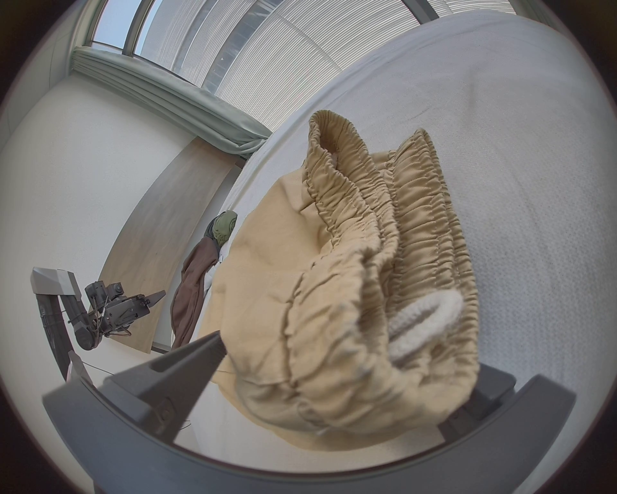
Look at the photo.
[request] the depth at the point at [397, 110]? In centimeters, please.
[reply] About 13.3 centimeters.
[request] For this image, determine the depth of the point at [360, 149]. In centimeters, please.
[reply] That's 8.6 centimeters.
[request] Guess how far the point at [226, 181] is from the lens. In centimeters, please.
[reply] I'd say 112.6 centimeters.
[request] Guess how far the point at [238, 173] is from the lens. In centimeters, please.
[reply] Somewhere near 121.1 centimeters.
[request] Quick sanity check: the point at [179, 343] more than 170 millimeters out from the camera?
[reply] Yes.
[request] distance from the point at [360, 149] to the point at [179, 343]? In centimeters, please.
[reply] About 56.6 centimeters, straight-line.
